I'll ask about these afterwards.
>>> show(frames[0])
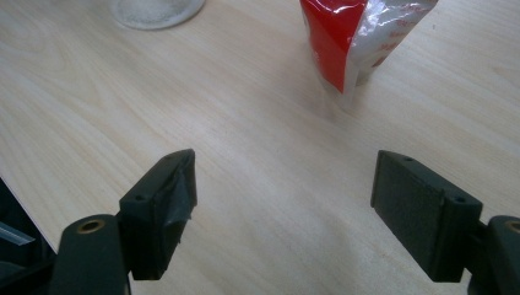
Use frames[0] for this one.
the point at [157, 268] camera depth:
67 millimeters
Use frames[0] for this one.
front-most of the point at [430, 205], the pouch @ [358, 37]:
The point at [430, 205]
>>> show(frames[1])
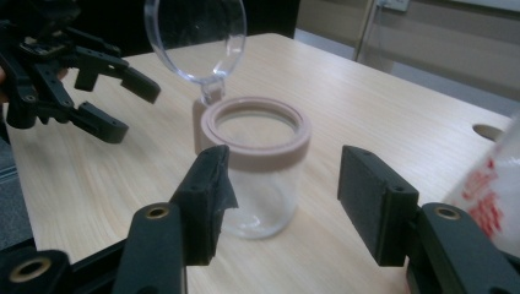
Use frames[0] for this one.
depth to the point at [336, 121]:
158 millimeters
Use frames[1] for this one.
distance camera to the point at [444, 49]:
1288 millimeters
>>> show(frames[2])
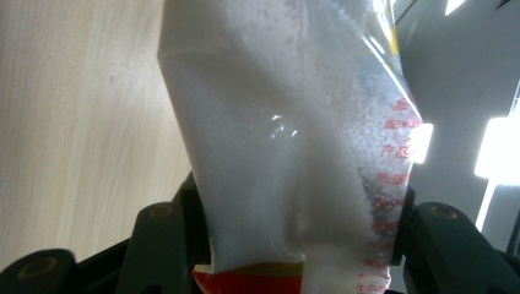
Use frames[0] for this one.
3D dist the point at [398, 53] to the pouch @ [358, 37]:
83 millimeters
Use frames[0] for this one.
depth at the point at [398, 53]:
186 millimeters
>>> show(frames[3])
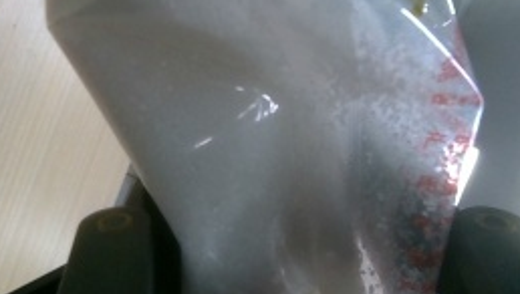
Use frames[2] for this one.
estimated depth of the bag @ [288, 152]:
74 millimeters
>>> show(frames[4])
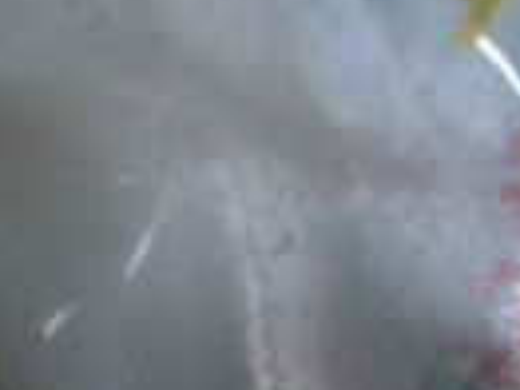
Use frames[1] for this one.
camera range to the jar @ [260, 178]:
177 millimeters
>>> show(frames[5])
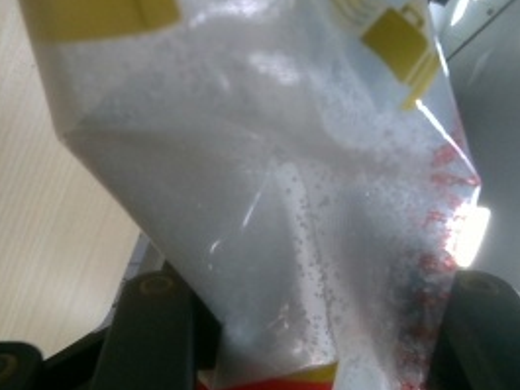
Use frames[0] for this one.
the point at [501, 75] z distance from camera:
174 millimeters
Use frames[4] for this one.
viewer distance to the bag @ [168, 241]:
72 millimeters
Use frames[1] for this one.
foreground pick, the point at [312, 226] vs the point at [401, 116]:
The point at [312, 226]
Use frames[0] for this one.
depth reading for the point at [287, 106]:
164 millimeters
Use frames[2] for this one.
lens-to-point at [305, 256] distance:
81 millimeters
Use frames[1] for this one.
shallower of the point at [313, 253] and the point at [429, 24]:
The point at [313, 253]
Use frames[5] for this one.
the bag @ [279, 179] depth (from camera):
69 millimeters
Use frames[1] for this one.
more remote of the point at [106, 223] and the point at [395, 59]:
The point at [395, 59]
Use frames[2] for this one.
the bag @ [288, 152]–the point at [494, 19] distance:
3380 millimeters
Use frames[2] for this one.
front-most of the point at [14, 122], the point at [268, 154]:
The point at [268, 154]
